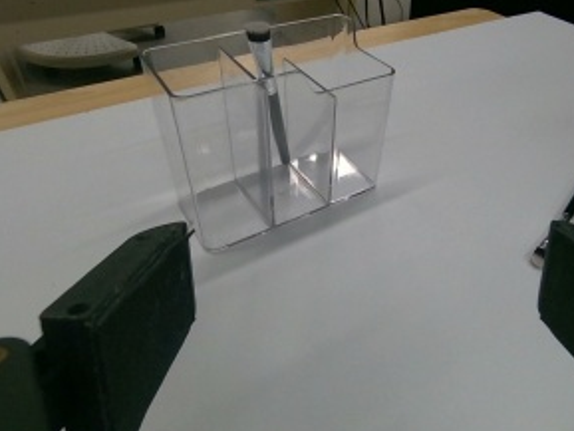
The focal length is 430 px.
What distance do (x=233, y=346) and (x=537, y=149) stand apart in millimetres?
284

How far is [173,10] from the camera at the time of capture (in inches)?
54.05

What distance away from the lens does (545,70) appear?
442 mm

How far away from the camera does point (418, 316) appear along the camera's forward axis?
0.224 metres

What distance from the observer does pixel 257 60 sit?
0.641 feet

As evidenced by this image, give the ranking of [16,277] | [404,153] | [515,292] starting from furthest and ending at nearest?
[404,153], [16,277], [515,292]

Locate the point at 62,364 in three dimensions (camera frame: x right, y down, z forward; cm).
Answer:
(-3.3, 2.2, 6.5)

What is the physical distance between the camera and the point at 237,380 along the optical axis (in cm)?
20.3

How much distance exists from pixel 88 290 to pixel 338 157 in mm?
206

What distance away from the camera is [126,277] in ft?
0.243

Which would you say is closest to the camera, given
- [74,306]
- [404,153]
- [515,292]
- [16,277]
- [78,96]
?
[74,306]

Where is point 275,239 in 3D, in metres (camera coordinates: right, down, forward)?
(-0.007, 0.015, 0.270)

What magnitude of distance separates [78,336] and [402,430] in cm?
16.2

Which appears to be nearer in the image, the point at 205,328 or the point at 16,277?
the point at 205,328

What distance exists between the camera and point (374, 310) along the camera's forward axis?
22.7 cm

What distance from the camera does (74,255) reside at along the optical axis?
0.868ft

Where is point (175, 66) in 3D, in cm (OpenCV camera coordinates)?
(-5.9, -8.0, 23.6)

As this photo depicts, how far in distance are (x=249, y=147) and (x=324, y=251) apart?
7.9 centimetres

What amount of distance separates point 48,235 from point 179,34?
2.038 meters

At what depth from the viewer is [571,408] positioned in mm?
185

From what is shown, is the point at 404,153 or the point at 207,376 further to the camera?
the point at 404,153

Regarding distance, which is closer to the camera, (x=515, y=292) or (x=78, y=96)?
(x=515, y=292)

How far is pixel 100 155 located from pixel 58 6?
1.144 m
